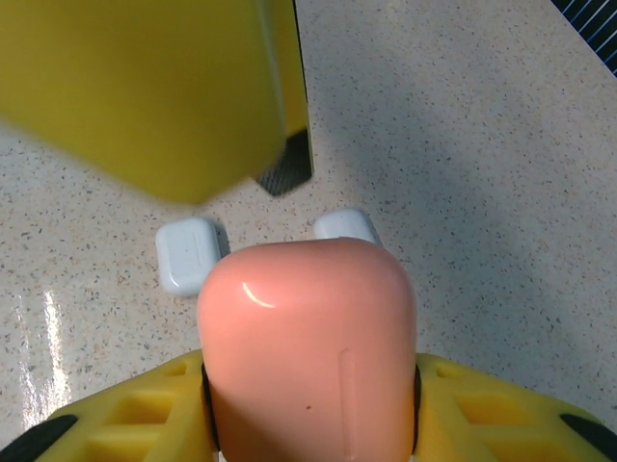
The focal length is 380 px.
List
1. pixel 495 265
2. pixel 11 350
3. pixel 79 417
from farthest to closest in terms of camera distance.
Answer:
pixel 495 265, pixel 11 350, pixel 79 417

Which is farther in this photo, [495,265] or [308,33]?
[308,33]

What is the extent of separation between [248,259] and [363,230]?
235 millimetres

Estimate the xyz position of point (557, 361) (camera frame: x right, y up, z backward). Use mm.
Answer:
(196, -101, -296)

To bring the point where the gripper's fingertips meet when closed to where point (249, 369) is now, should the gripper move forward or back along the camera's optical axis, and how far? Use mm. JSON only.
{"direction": "back", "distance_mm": 25}

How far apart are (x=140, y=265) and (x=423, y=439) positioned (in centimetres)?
26.1

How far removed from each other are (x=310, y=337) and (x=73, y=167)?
31.8 cm

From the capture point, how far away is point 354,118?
1.207ft

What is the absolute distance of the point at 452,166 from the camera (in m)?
0.360

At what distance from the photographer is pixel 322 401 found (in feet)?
0.225

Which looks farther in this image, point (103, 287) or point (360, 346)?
point (103, 287)

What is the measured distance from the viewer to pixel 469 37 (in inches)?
17.37

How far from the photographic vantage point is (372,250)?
72mm

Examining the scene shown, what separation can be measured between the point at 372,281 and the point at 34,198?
12.66 inches

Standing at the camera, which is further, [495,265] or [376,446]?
[495,265]

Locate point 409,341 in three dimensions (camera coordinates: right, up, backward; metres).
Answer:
(0.019, -0.020, -0.071)

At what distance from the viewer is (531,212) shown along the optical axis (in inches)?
13.81

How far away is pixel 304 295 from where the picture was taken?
0.066 meters

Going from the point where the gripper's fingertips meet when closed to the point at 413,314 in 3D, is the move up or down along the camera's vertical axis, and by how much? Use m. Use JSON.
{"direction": "up", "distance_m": 0.019}

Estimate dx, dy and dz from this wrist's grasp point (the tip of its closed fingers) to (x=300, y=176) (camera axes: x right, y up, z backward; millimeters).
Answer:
(-4, 53, -24)

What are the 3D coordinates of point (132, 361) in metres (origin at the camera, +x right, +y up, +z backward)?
(-0.121, -0.087, -0.256)

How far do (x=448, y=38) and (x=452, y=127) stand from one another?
134 millimetres

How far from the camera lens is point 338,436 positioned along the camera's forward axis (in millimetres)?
70

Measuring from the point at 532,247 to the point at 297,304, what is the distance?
0.336 m

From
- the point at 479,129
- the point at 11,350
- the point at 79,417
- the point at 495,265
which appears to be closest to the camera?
the point at 79,417

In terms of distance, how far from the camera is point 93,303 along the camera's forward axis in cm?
26.7

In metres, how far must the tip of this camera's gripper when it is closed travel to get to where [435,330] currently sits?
0.226
